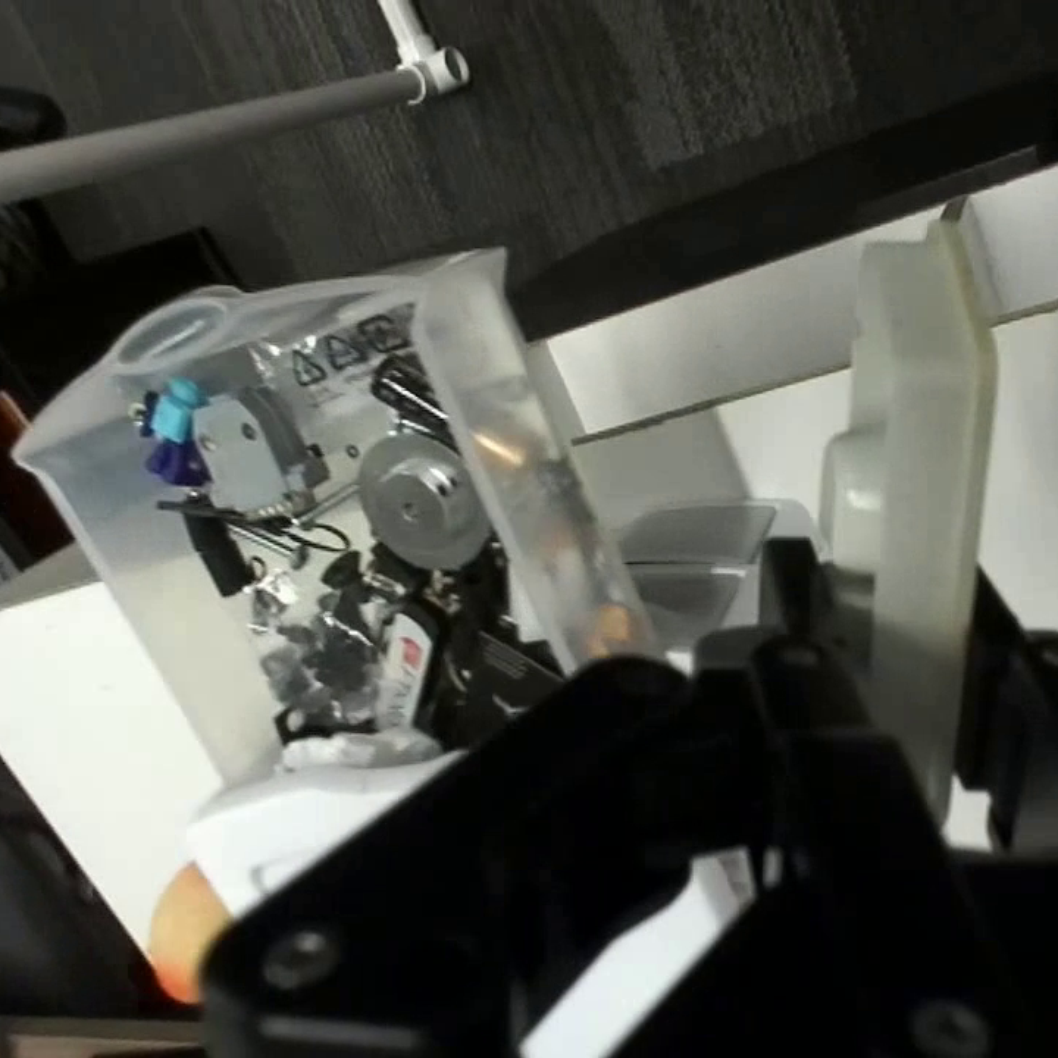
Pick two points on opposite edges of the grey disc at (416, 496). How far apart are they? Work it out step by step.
Real size: about 4.3 cm
Edge pixels: (387, 437), (452, 568)
Size in the image = sqrt((452 - 387)^2 + (568 - 437)^2) = 146 px
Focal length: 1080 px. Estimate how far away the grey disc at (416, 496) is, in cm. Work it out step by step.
Distance = focal length * real size / size in the image = 1080 * 4.3 / 146 = 31.8 cm
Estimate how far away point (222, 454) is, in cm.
33.1
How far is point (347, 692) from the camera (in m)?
0.36
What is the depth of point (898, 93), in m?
1.07
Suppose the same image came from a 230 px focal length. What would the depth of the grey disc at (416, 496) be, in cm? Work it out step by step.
Distance = focal length * real size / size in the image = 230 * 4.3 / 146 = 6.8 cm
